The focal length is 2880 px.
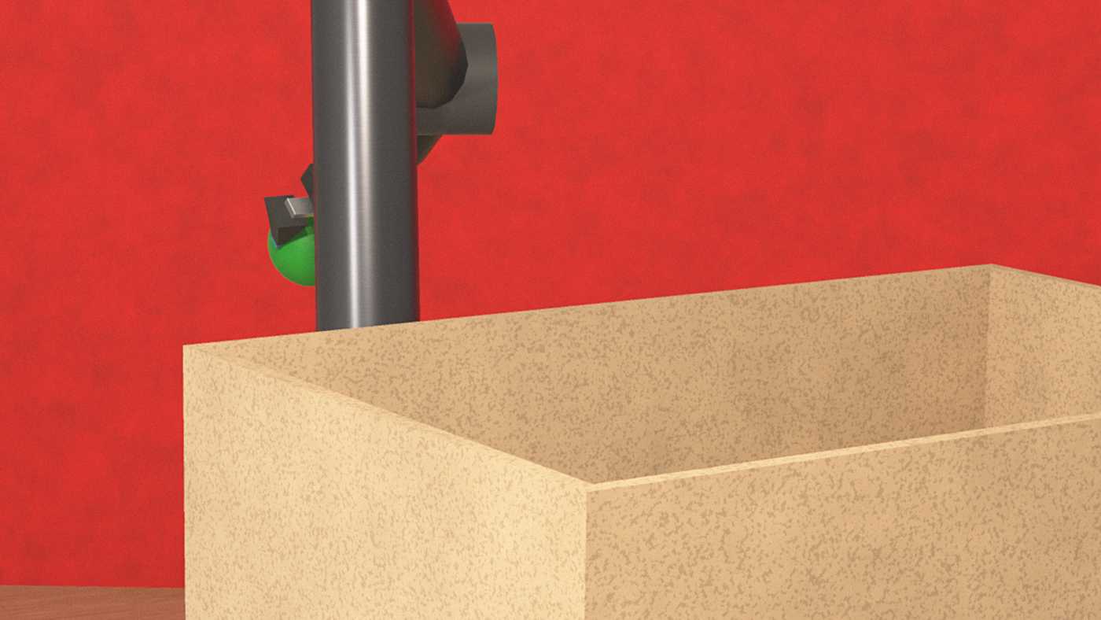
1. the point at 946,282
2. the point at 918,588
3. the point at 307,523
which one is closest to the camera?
the point at 918,588

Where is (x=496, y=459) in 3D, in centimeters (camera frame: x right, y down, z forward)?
(-2.5, 7.0, 134.0)

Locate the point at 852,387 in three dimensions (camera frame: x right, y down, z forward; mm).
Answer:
(195, 50, 1868)

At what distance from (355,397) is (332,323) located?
0.10 meters

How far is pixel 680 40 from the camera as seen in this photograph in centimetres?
466.7

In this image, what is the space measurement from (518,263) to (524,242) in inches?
1.38

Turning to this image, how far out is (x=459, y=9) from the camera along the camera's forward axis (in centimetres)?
466.2

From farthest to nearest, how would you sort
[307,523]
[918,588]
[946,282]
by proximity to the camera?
[946,282]
[307,523]
[918,588]

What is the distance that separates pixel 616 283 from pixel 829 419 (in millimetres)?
2878

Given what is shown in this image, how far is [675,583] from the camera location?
51.77 inches

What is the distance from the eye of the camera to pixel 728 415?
1816mm

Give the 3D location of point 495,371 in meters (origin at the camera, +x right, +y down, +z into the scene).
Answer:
(-0.032, 0.037, 1.713)

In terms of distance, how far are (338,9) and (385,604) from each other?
1.520 ft

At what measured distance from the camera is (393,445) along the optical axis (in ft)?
4.66

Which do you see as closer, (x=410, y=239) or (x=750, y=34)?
(x=410, y=239)

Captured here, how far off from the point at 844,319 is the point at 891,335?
4.2 centimetres

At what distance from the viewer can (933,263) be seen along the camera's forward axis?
472.5 centimetres

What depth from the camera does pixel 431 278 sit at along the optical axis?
15.550ft

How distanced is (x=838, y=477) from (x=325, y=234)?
0.50 m

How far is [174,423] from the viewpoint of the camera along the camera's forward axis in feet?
15.71

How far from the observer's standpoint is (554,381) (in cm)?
173.7

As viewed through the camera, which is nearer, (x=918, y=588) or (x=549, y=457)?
(x=918, y=588)
